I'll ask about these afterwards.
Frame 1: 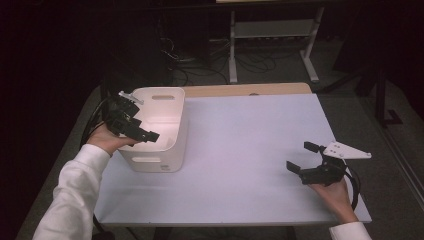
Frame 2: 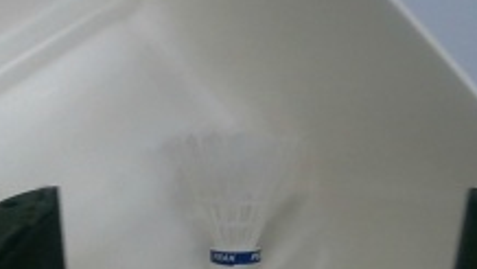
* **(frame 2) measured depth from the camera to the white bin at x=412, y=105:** 159 millimeters
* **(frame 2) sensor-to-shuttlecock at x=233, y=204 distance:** 240 millimeters
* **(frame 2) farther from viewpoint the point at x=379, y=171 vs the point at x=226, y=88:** the point at x=226, y=88
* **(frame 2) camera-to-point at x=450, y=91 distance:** 141 millimeters
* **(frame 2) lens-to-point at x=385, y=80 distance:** 164 millimeters
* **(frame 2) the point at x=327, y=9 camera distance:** 169 millimeters
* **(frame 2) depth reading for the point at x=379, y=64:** 162 millimeters
